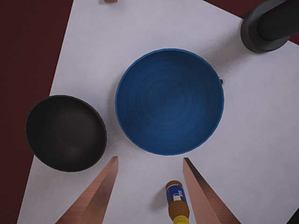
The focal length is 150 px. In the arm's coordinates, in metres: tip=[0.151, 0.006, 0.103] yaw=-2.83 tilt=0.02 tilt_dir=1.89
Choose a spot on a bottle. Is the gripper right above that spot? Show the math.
Bottle: at (177, 203)
Going straight down, the gripper lands at: (151, 111)
Error right in the image ≈ 0.056 m
Error up in the image ≈ -0.177 m
Image right, in the arm's axes = (cos(yaw), sin(yaw)) = (cos(-2.83), sin(-2.83)) = (-0.952, -0.307)
Image up, in the arm's axes = (-sin(yaw), cos(yaw)) = (0.307, -0.952)
Move = error right × image right + error up × image up = 0.056 × (-0.952, -0.307) + (-0.177) × (0.307, -0.952) = (-0.108, 0.151) m
New position = tip + move = (0.151, 0.006) + (-0.108, 0.151) = (0.043, 0.157) m
Length of the move = √((-0.108)² + 0.151²) = 0.186 m
Lined up (within 0.02 m)? 0.186 ≥ 0.02, so no
